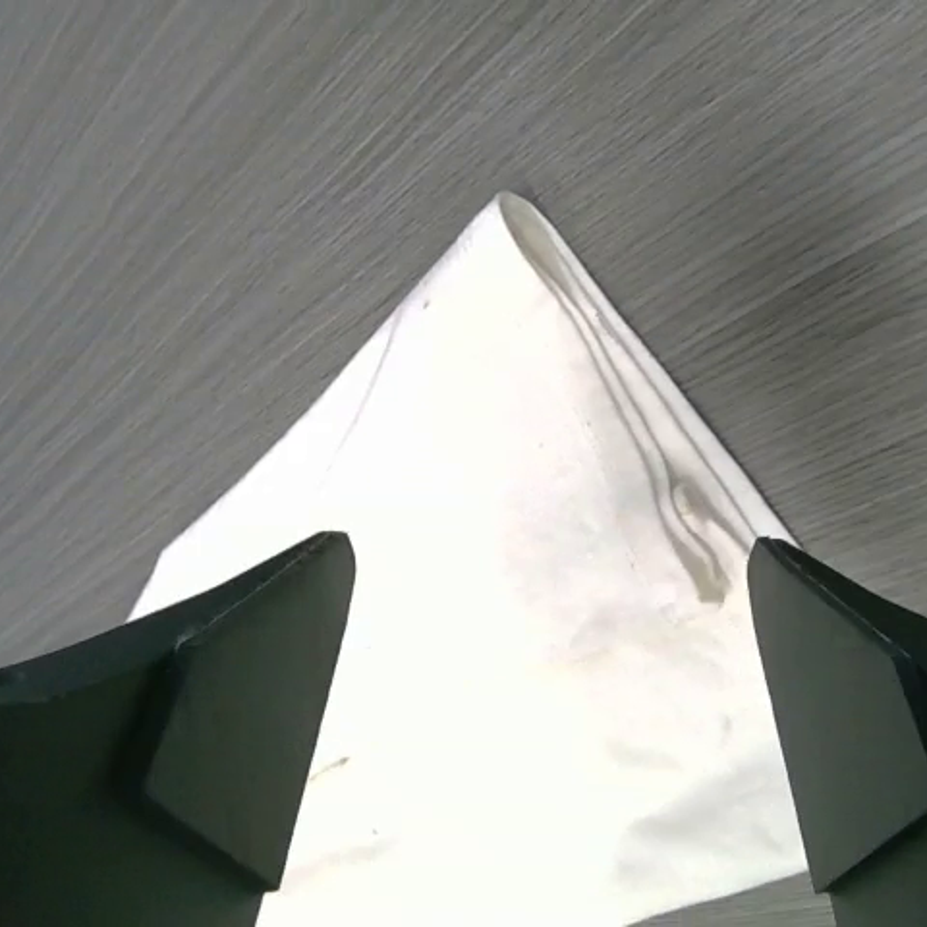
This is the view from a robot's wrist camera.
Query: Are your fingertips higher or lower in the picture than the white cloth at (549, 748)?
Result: higher
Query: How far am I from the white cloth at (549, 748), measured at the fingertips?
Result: 15.9 cm
